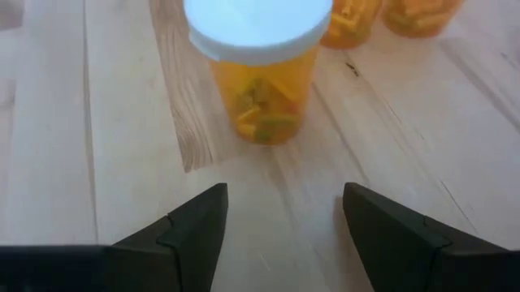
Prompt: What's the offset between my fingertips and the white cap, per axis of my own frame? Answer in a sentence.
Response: Reaching the white cap means the fingers travel 1.3 cm to the left, 6.0 cm up and 1.9 cm back.

